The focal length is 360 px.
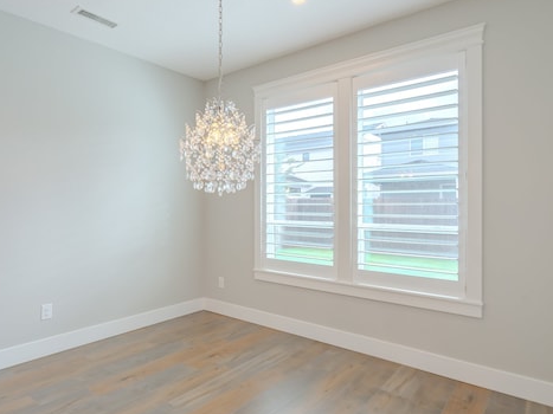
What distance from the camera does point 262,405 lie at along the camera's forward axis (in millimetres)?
2326

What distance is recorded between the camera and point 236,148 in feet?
7.05

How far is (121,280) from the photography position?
359 centimetres

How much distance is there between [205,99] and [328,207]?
222 cm

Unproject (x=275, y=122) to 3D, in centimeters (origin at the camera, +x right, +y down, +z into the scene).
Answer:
(-2, -89, 378)

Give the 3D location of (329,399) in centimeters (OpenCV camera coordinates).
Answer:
(35, 129, 241)

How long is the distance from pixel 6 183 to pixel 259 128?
7.79ft

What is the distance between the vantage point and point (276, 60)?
12.4 ft

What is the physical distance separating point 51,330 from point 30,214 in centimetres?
104

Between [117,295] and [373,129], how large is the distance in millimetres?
2943

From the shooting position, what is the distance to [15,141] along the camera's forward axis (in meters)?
2.83

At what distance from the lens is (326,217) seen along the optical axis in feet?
11.2

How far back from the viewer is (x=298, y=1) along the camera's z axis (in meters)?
2.70

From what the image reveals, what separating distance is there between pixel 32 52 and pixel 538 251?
13.6 ft

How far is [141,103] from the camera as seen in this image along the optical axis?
3774 millimetres

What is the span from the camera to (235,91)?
4.12 m

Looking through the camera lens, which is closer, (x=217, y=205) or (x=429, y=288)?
(x=429, y=288)

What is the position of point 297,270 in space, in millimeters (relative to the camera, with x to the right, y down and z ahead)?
(209, 643, 3631)

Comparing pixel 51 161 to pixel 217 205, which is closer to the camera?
pixel 51 161

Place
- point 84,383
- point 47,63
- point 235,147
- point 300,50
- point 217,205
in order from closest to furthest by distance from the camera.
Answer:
point 235,147 → point 84,383 → point 47,63 → point 300,50 → point 217,205

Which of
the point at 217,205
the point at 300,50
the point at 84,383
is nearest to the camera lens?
the point at 84,383

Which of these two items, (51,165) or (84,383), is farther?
(51,165)

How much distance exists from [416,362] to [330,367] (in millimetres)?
674
